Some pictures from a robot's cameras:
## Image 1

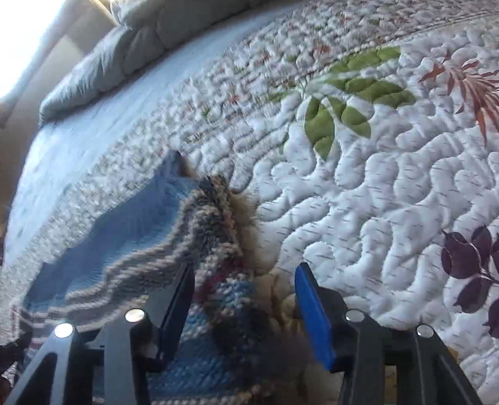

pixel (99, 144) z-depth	409 millimeters.
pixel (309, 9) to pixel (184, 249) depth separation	87 millimeters.
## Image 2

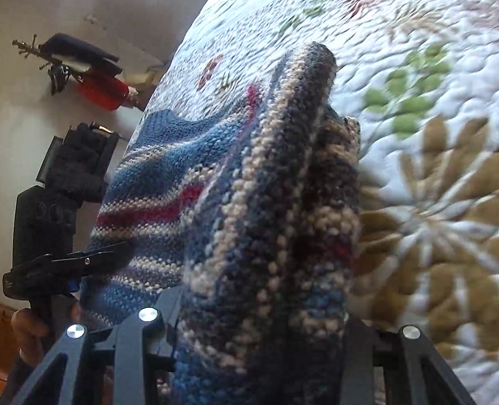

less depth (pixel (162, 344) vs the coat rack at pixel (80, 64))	Pixel (162, 344).
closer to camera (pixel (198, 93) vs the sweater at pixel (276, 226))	The sweater at pixel (276, 226).
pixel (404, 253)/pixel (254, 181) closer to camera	Pixel (254, 181).
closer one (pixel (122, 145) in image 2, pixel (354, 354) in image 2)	Pixel (354, 354) in image 2.
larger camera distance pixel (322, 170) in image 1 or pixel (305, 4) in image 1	Pixel (305, 4) in image 1.
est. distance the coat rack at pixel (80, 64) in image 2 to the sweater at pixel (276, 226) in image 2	2170 millimeters.
